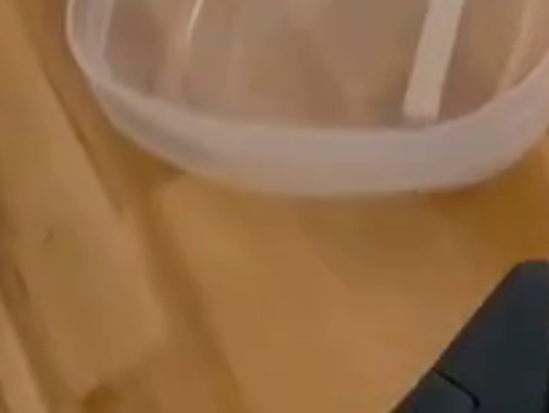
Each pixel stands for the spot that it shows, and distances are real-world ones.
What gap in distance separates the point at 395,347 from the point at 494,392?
0.190 meters

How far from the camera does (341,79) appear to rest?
0.307 metres

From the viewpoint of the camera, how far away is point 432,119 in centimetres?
28.6

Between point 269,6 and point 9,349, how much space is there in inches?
5.79

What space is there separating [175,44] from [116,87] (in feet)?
0.098

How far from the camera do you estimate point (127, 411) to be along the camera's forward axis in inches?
11.01

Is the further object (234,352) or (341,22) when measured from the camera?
(341,22)

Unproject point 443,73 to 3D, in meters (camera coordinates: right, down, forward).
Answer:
(0.058, -0.046, 0.293)

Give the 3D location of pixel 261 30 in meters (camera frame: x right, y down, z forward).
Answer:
(-0.004, -0.065, 0.329)

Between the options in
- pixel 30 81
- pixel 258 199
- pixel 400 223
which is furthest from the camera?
pixel 30 81

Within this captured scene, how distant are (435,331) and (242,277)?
66 mm

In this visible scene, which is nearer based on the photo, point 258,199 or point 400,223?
point 400,223

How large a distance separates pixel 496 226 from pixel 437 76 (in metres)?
0.061

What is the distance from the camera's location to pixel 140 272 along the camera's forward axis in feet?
0.986

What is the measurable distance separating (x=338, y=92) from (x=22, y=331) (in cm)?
12.8

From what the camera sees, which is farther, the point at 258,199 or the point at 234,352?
the point at 258,199

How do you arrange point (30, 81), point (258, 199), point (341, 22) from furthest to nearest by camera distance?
point (30, 81) → point (341, 22) → point (258, 199)

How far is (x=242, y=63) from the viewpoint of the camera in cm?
32.5

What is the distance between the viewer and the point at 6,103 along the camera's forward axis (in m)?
0.355

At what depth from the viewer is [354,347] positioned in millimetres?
262

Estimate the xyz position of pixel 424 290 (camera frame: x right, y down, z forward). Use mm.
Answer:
(45, 26, 262)

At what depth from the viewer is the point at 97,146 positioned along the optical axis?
13.02 inches

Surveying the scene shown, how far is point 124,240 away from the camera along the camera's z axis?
12.14 inches
